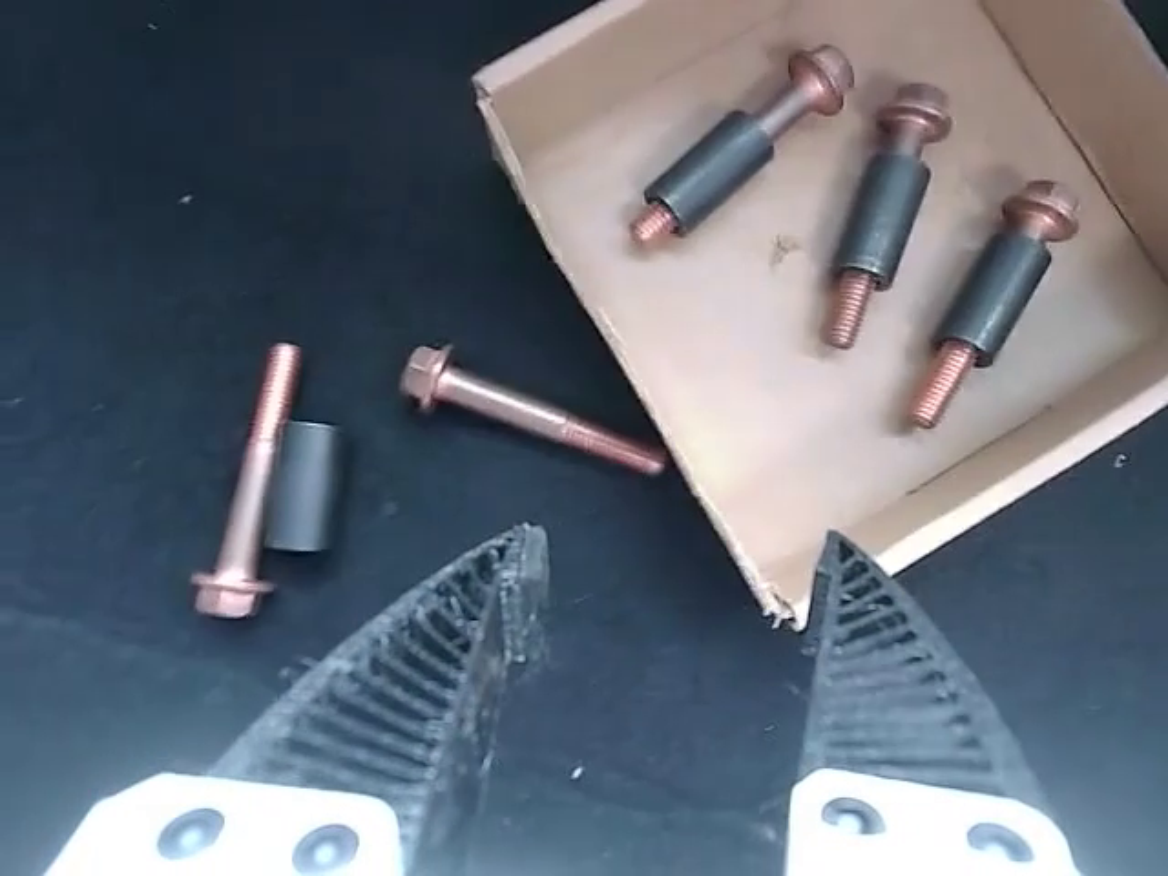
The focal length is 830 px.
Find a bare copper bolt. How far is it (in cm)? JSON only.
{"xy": [533, 409], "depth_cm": 22.7}
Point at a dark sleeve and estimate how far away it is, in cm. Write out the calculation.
Pixel: (303, 488)
Edges: (293, 552), (314, 422)
Size in pixels = √((314 - 293)² + (552 - 422)²) = 132 px
Physical size ≈ 3.5 cm
Depth = focal length × physical size / size in pixels = 830 × 3.5 / 132 = 22.0 cm
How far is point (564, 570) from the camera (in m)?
0.232
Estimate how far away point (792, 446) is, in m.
0.230
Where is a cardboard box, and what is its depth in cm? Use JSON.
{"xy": [738, 480], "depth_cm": 23.0}
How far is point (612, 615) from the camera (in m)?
0.231
